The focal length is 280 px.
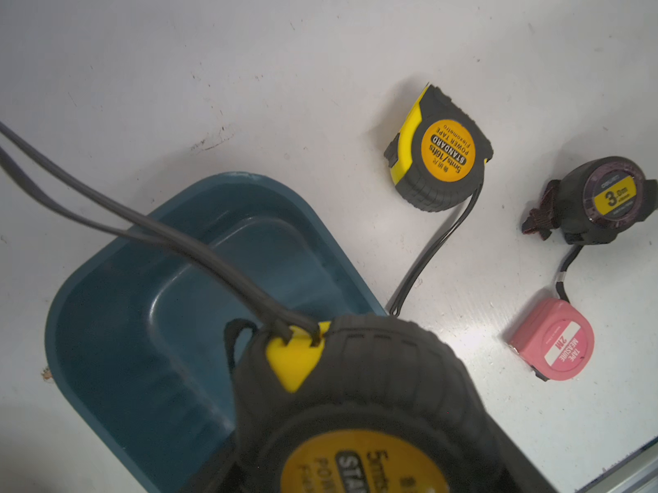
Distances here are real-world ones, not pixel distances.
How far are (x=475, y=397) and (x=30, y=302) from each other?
306mm

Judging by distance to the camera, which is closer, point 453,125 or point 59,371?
point 59,371

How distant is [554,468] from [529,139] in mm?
288

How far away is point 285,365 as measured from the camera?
0.205 feet

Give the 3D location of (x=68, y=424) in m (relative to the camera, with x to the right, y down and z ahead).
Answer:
(-0.202, 0.130, 0.222)

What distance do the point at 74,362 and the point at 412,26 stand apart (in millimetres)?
327

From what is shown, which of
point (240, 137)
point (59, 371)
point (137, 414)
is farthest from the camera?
point (240, 137)

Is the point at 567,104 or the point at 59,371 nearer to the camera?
the point at 59,371

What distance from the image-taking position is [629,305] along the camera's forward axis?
23.9 cm

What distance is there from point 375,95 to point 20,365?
1.110ft

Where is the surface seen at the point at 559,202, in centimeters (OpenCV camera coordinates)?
(19.2, -3.4, 22.0)

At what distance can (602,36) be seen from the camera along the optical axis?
0.23 metres

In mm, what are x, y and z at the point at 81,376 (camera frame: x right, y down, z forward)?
(-148, 73, 172)

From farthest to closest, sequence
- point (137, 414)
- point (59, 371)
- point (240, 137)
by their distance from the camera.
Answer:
point (240, 137)
point (137, 414)
point (59, 371)

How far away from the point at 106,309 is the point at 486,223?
0.964 feet

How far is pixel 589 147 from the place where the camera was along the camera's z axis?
9.26 inches

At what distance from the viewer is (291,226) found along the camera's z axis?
21.9 centimetres

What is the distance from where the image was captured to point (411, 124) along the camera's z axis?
20.0cm

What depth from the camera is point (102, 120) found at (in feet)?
0.75

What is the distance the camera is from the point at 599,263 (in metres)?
0.24

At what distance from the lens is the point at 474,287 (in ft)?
0.77

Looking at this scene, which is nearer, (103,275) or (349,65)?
(103,275)

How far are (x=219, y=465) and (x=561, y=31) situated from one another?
36.0cm
